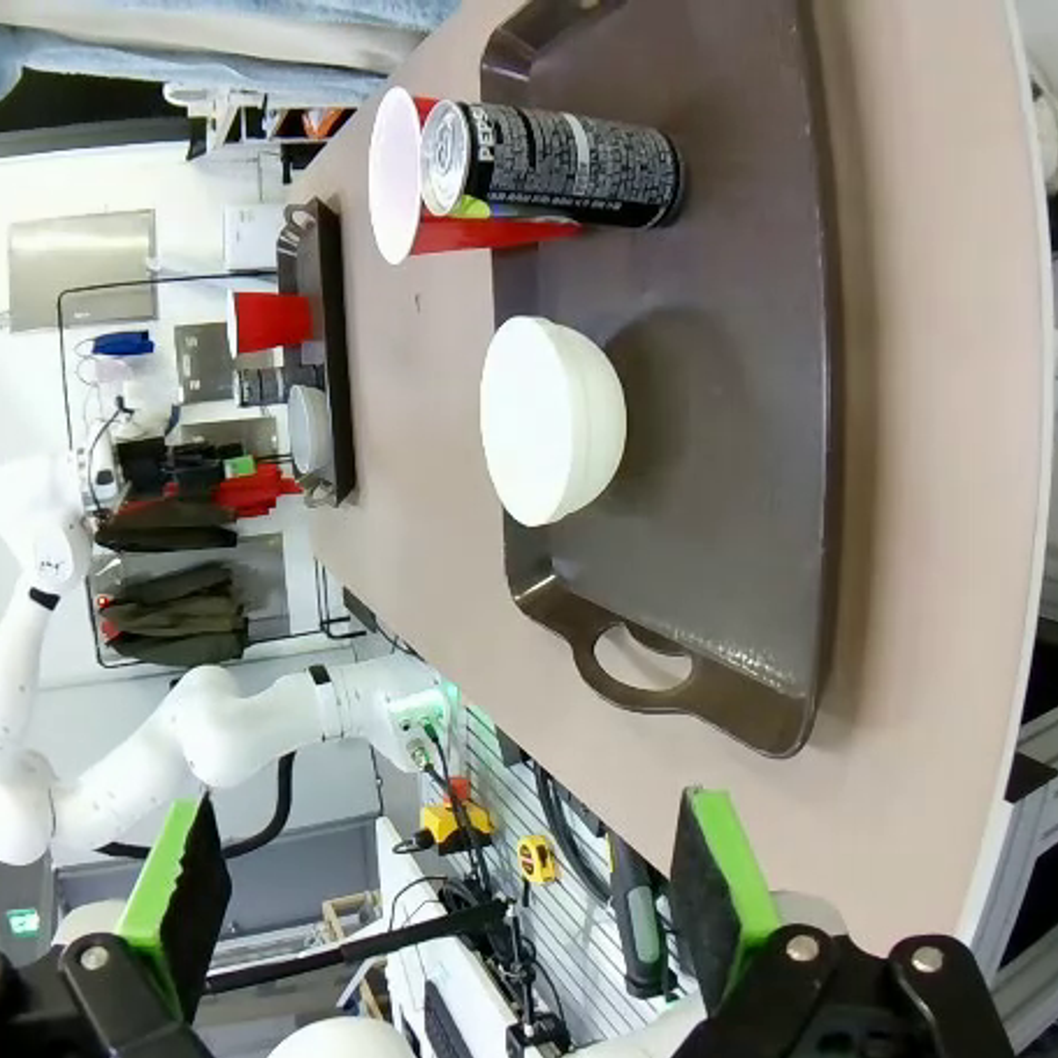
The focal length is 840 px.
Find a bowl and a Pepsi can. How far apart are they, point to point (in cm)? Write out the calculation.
Bowl: at (553, 421), depth ~ 40.7 cm
Pepsi can: at (553, 165), depth ~ 32.5 cm
Difference in the image plane ~ 9.7 cm
Depth difference = 40.7 - 32.5 = 8.2 cm
Straight-line distance = sqrt(difference in the image plane**2 + depth difference**2) = sqrt(9.7**2 + 8.2**2) = 12.7 cm
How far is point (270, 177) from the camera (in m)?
4.137
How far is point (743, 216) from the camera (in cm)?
32.7
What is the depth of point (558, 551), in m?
0.540
